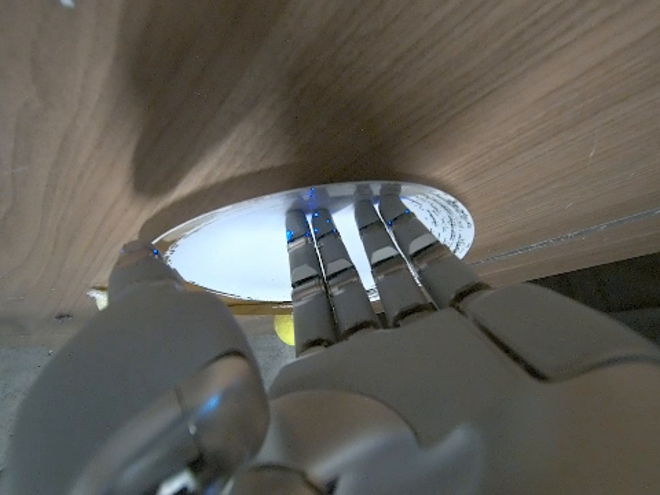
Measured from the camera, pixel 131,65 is 9 centimetres away.
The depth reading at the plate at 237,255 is 19 centimetres.
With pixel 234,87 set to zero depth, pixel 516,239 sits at 15 centimetres.
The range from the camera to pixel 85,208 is 15 centimetres.
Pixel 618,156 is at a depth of 15 centimetres.
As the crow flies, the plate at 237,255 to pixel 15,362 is 80 centimetres.
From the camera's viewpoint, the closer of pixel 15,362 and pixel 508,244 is pixel 508,244.
